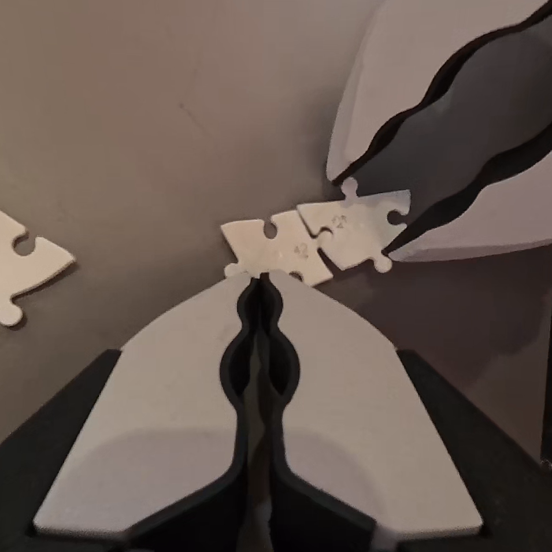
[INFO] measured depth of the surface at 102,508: 6.2cm.
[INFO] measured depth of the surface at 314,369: 8.9cm.
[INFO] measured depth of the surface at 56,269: 12.2cm.
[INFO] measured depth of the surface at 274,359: 10.1cm.
